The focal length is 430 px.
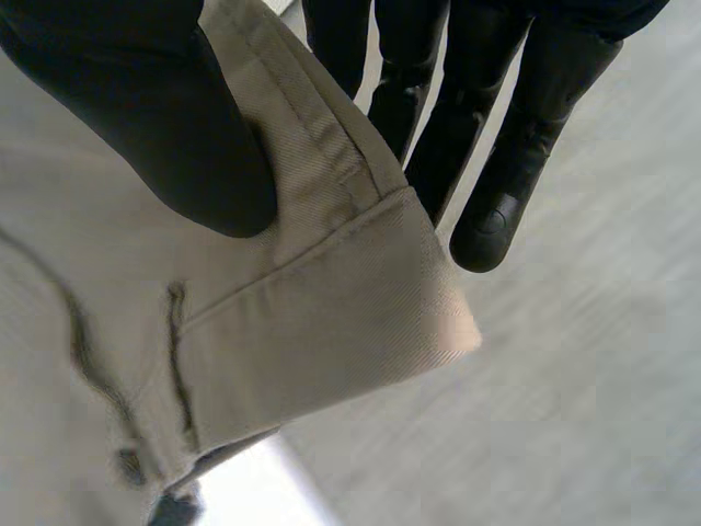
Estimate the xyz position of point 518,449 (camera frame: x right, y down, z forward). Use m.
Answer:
(0.246, 0.273, 0.613)

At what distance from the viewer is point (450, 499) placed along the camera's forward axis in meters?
0.633

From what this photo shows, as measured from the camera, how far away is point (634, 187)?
0.620 metres

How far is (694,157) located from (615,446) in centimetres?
41.6

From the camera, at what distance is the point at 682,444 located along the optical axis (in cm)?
54.9

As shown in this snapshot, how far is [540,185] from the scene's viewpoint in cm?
66.4

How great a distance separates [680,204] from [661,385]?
0.821 feet

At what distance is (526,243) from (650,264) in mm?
164

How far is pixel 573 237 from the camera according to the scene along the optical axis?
0.638 m

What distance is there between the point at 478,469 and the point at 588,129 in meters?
0.536

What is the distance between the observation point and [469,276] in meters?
0.682

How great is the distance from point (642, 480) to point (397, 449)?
0.328 metres

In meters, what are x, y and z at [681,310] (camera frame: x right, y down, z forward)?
(0.450, 0.069, 0.574)

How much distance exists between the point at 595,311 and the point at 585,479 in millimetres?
228

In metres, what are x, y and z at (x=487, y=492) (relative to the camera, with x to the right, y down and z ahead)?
(0.204, 0.336, 0.617)

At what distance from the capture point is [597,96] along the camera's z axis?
25.92 inches

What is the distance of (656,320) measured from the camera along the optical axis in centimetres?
58.2

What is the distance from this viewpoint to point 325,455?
2.332ft
